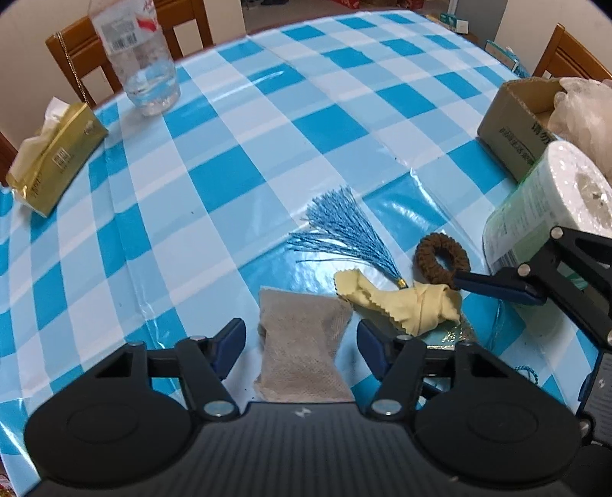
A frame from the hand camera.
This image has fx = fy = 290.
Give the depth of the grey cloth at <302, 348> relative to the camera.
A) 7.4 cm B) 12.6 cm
B

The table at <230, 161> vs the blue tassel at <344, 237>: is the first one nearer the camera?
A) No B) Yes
A

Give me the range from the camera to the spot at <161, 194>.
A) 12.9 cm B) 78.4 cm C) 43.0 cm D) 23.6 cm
D

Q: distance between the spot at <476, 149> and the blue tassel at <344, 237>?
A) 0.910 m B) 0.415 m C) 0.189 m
C

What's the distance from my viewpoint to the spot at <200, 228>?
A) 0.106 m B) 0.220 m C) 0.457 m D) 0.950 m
B

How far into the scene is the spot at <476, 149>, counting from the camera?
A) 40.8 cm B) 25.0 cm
B

